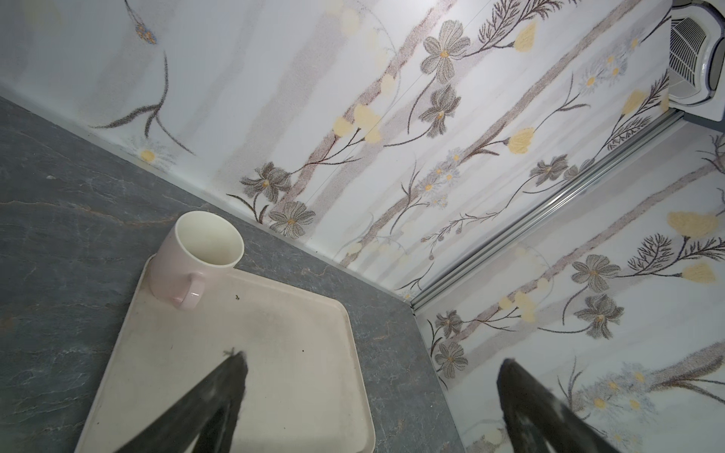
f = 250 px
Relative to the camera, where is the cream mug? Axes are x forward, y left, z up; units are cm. 34.2, 22.5, -3.0
